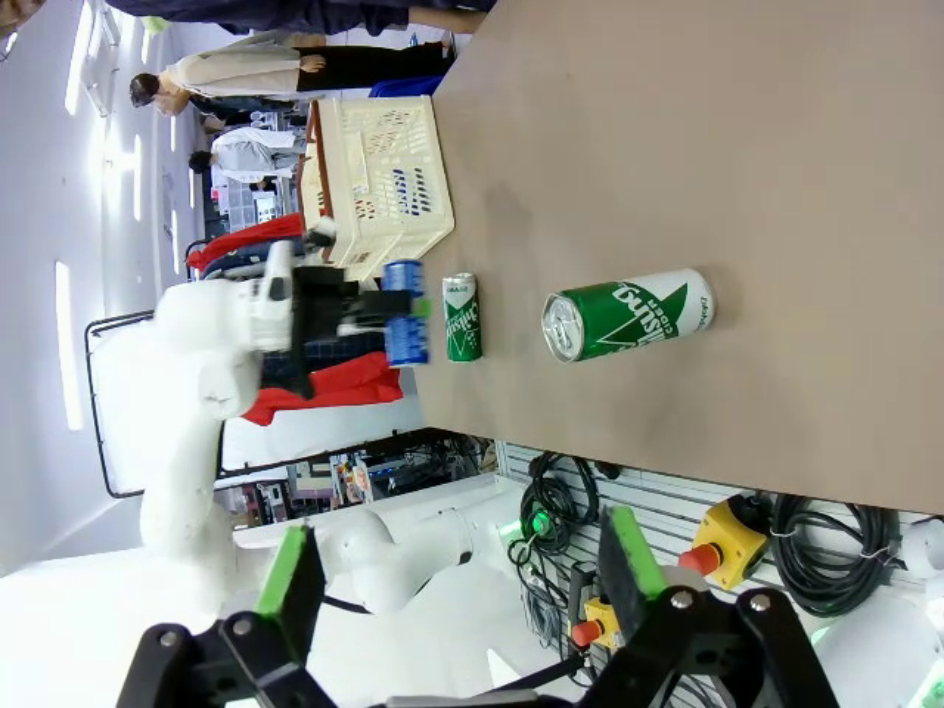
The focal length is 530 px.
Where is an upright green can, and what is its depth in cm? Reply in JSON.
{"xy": [627, 316], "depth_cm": 35.5}
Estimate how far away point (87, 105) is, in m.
3.251
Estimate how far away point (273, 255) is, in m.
0.571
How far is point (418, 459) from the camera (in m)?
3.702
